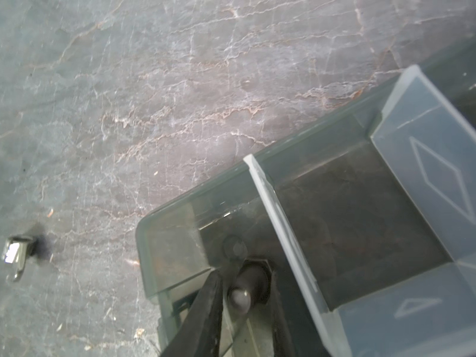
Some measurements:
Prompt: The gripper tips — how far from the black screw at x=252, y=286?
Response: 7 millimeters

